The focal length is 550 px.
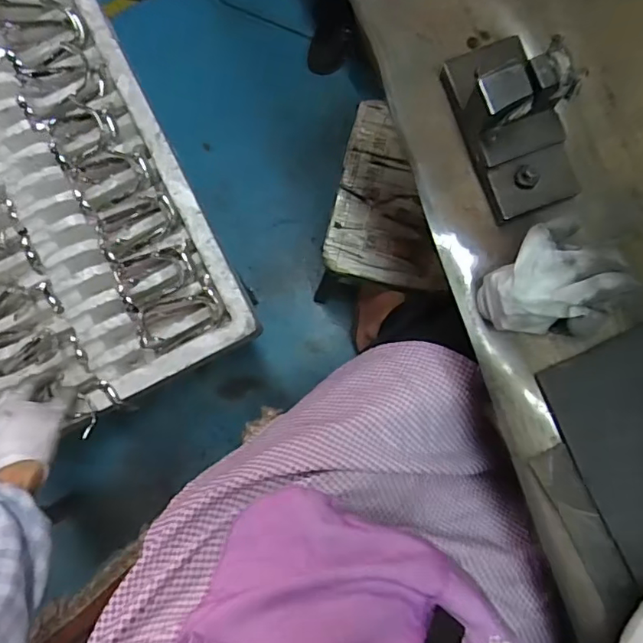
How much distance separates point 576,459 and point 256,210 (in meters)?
0.988

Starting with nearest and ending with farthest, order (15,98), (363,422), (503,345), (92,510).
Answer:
(503,345), (363,422), (15,98), (92,510)

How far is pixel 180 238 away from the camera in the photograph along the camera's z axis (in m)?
0.703

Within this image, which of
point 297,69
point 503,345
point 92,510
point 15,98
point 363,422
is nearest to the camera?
point 503,345

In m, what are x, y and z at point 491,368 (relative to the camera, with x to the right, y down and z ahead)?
(0.131, 0.036, 0.422)

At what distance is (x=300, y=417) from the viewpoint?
20.61 inches

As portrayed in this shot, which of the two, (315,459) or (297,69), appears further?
(297,69)

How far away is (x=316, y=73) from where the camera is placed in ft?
4.213

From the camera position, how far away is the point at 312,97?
127.8cm

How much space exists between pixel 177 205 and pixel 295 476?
379 millimetres

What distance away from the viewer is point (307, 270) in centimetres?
123.2

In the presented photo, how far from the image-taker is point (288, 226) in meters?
1.253

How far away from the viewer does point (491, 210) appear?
42.5 cm

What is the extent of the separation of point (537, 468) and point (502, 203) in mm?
204

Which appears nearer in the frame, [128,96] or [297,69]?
[128,96]

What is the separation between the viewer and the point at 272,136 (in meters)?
1.284

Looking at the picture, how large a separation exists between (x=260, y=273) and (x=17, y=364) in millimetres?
613

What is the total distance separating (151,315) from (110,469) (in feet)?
2.049

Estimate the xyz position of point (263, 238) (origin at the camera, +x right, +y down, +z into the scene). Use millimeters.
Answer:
(-133, -191, 1256)

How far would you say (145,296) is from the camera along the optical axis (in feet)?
2.268

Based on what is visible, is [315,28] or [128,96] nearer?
[128,96]

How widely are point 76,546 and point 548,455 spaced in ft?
3.538

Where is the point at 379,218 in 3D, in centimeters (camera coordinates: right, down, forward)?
(9.1, -16.2, 85.9)
